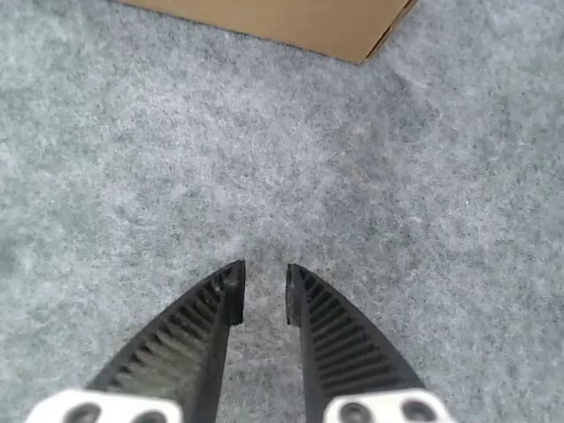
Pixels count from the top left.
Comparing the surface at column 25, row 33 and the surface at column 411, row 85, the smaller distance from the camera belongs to the surface at column 25, row 33.
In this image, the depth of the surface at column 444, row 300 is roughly 6.3 inches.
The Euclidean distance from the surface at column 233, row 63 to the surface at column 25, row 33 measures 3.0 inches.
